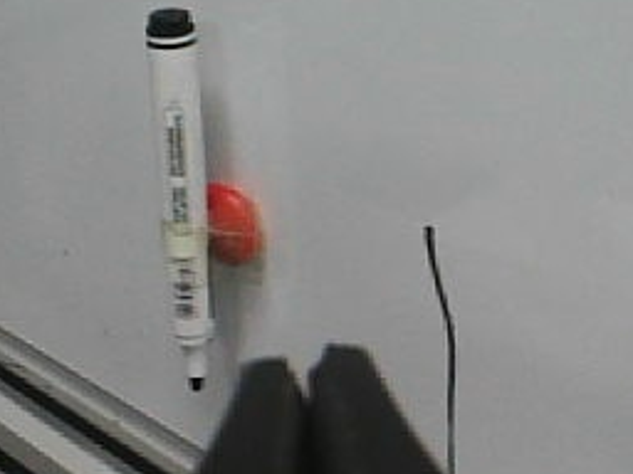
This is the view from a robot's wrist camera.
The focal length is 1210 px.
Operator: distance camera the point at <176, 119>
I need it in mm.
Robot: 375 millimetres
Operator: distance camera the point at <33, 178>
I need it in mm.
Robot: 499 millimetres
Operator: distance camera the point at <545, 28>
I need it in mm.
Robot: 290 millimetres
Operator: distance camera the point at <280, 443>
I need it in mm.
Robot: 95 millimetres
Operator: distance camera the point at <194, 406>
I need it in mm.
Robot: 473 millimetres
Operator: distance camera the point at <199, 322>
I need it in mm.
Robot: 415 millimetres
